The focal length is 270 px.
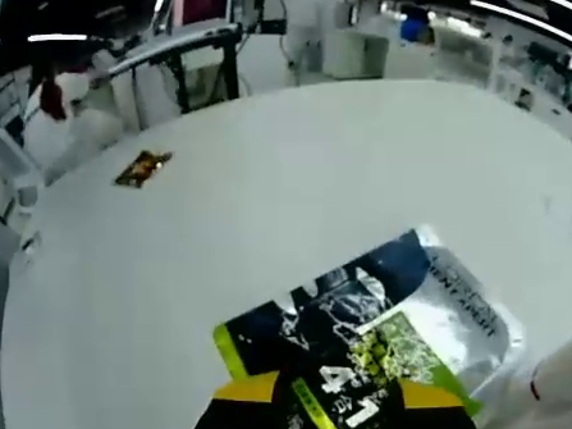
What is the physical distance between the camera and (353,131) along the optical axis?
31.6cm

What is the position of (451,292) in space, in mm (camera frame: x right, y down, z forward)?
(100, 46, 138)

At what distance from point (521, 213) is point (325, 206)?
7.91 inches

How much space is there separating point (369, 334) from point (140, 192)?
24.7cm

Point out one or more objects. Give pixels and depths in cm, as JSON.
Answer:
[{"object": "white table", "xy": [292, 178], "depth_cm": 24.2}, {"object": "flat sachet", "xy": [349, 383], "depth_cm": 10.7}]

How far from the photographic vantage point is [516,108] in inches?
21.69

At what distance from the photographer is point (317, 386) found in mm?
108

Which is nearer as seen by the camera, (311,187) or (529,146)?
(311,187)

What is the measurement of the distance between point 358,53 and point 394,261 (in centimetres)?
349.8

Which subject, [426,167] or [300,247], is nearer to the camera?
[300,247]

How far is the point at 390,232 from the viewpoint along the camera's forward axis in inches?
7.26

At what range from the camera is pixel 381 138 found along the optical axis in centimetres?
30.0

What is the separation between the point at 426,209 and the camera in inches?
7.96

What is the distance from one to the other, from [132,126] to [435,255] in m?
1.828

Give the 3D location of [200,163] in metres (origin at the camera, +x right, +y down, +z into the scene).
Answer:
(-0.093, -0.056, 0.278)

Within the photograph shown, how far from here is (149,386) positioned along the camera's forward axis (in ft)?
0.374

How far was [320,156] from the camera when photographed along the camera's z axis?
0.881 feet

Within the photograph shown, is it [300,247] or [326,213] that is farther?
[326,213]
